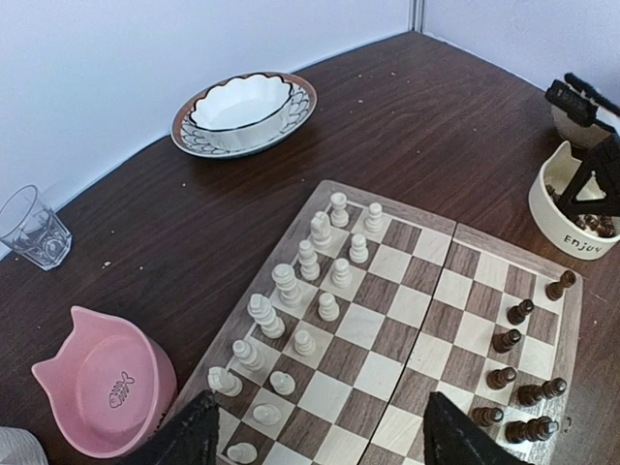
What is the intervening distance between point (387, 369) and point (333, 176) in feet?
0.74

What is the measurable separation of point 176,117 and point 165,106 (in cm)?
7.1

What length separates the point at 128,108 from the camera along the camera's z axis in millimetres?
413

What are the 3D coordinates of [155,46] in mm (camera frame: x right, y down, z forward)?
(-240, -286, 380)

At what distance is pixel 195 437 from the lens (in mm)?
73

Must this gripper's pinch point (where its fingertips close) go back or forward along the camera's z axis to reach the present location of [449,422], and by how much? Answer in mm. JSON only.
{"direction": "back", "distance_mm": 20}

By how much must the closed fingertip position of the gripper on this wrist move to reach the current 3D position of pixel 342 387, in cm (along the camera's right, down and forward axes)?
(1.6, 5.2, 12.6)

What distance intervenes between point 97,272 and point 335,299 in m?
0.28

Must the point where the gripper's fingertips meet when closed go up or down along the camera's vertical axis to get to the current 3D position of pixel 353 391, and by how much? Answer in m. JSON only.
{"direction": "down", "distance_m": 0.054}

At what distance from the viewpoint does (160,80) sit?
420 mm

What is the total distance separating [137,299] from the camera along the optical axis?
302 mm

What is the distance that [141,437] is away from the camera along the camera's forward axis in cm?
19.0

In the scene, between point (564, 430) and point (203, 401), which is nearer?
point (203, 401)

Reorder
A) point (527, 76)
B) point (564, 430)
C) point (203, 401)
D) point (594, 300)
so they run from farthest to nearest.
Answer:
point (527, 76) > point (594, 300) > point (564, 430) > point (203, 401)

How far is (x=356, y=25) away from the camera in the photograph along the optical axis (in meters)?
0.57

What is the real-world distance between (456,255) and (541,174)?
15.9 centimetres

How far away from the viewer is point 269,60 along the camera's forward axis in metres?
0.52

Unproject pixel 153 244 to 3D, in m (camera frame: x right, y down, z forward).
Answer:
(-0.188, 0.003, 0.340)

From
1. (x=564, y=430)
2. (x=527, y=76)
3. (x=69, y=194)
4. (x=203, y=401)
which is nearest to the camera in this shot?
(x=203, y=401)

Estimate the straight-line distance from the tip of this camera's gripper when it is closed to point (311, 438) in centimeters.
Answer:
13.6

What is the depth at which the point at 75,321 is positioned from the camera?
0.769ft

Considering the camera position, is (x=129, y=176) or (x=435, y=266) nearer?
(x=435, y=266)

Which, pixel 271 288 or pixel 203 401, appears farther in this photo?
pixel 271 288

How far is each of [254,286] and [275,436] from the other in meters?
0.12

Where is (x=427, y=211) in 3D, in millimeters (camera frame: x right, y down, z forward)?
(104, -29, 300)

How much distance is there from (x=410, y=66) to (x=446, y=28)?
9.63 inches

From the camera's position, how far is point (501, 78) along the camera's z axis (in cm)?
49.3
